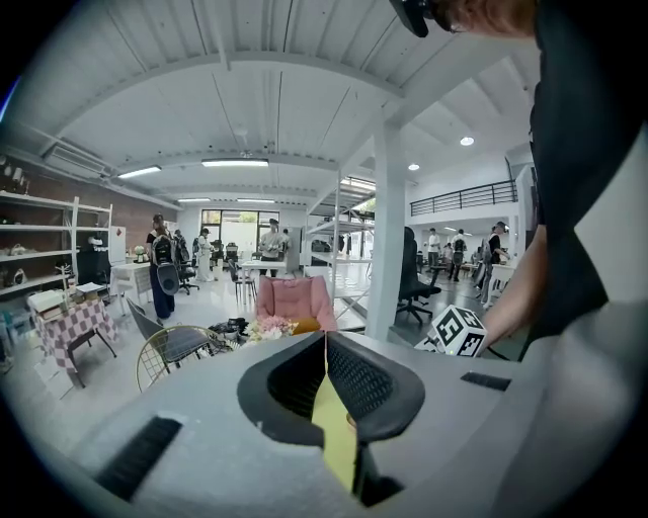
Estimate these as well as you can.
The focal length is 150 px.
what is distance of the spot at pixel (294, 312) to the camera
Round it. The camera is 1.35 meters from the spot at pixel (294, 312).
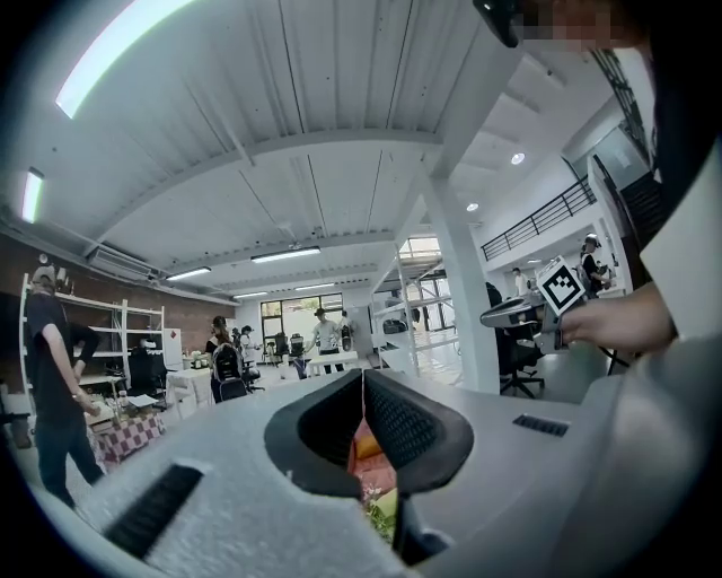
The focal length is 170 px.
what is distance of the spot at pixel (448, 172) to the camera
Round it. The camera is 1.50 meters from the spot at pixel (448, 172).
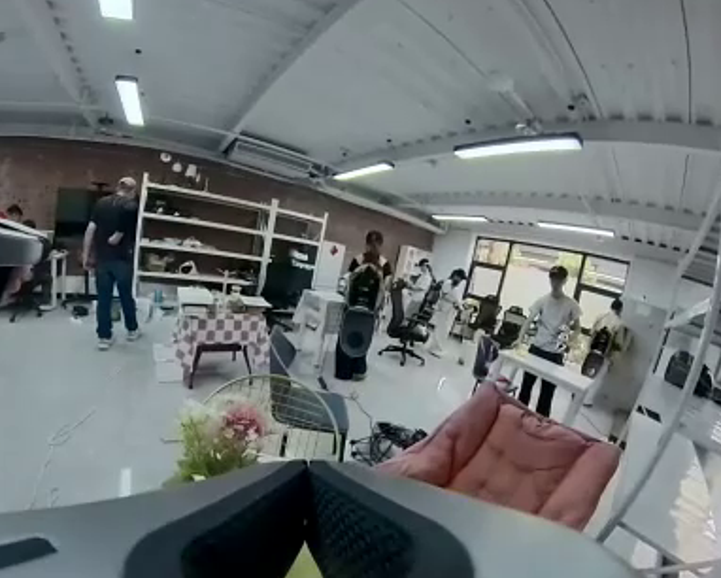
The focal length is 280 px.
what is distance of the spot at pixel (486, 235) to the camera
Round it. The camera is 5.39 meters from the spot at pixel (486, 235).
